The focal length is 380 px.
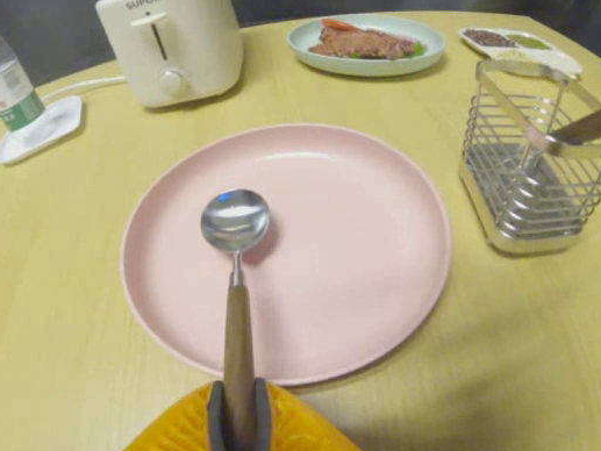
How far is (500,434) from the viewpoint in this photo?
0.152 m

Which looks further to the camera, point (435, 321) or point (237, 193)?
point (237, 193)

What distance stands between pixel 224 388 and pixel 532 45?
0.643 meters

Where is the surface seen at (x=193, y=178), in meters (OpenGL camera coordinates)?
(-0.083, 0.043, -0.290)

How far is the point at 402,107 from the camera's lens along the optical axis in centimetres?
36.7

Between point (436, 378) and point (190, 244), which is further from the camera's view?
point (190, 244)

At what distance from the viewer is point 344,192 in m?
0.278

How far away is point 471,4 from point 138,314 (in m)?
0.879

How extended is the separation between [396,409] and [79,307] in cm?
22.3

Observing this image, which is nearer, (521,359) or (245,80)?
(521,359)

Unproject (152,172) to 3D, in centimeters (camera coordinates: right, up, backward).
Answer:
(-13.6, 5.8, -33.3)

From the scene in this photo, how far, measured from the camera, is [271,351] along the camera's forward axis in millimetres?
199

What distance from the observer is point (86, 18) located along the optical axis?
0.575 metres

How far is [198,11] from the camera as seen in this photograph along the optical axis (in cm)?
31.8

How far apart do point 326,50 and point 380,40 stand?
7.0cm

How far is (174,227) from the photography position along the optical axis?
26.6 centimetres

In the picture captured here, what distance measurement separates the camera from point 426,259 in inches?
8.79

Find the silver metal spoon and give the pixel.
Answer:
(236, 269)
